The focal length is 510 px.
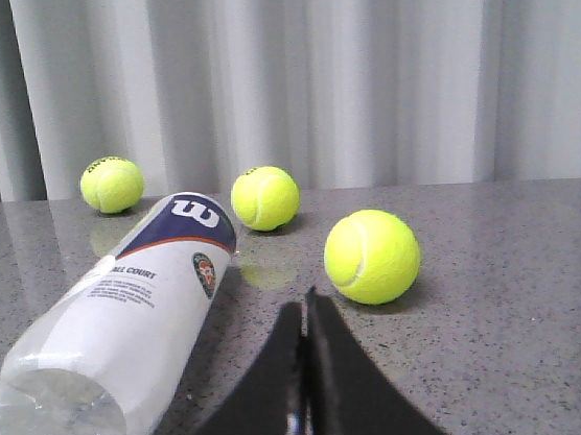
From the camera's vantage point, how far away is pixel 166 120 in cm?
64.2

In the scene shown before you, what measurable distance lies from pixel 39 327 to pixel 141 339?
0.144 ft

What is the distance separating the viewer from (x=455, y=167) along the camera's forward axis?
26.21 inches

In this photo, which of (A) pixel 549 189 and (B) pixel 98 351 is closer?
(B) pixel 98 351

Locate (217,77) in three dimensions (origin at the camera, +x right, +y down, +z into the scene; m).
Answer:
(-0.093, -0.180, 0.657)

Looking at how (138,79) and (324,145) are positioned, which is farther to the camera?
(324,145)

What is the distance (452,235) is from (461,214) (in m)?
0.07

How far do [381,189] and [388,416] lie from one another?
1.943ft

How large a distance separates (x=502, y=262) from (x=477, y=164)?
0.27 m

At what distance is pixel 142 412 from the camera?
216 mm

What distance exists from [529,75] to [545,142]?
0.292 ft

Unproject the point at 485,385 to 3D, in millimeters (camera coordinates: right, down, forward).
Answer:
(103, 88, 276)

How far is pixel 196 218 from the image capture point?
0.36m

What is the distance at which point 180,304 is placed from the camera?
0.884ft

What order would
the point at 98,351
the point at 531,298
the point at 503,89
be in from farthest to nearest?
1. the point at 503,89
2. the point at 531,298
3. the point at 98,351

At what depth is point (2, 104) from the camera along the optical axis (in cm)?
65.9

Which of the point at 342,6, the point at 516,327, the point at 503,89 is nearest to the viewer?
the point at 516,327

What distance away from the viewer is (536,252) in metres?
0.43

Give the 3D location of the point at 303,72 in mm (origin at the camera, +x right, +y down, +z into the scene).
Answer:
(17, -187, 656)

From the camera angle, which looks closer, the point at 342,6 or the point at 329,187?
the point at 342,6

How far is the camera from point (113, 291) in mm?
249

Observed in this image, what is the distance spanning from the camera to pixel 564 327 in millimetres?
325

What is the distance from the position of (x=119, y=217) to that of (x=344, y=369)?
552 millimetres
